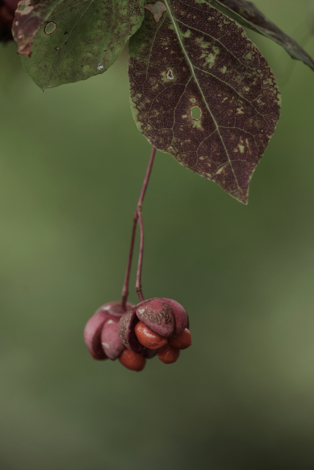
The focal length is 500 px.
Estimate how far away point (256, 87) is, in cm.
7.2
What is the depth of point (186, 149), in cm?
7.2
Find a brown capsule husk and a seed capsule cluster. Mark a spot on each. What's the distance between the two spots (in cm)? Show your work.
Brown capsule husk: pixel (129, 331), depth ≈ 8.4 cm
Seed capsule cluster: pixel (138, 332), depth ≈ 8.3 cm
Difference across the image ≈ 0.1 cm
Depth difference = 8.4 - 8.3 = 0.1 cm
Distance = √(difference across the image² + depth difference²) = √(0.1² + 0.1²) = 0.1 cm
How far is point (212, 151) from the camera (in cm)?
7.1
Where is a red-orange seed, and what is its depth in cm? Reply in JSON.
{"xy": [149, 337], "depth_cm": 8.2}
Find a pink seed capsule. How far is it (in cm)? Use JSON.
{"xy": [98, 326], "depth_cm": 9.5}
